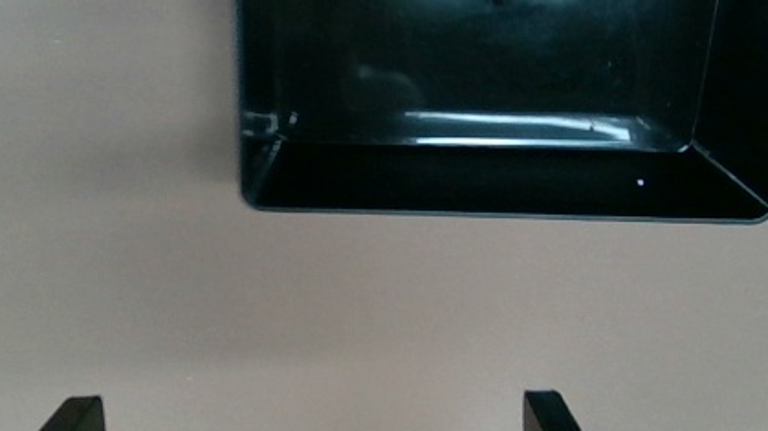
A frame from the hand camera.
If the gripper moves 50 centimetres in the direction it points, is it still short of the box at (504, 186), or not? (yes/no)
No
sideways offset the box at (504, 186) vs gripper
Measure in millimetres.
Close to 106 millimetres to the right.
